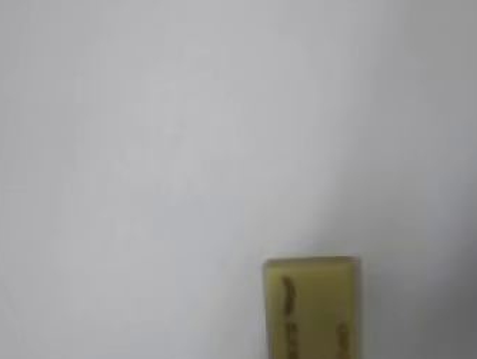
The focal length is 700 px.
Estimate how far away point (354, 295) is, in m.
0.159
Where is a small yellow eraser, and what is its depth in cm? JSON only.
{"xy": [312, 298], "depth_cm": 15.8}
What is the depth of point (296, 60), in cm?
15.6
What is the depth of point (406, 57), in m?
0.156
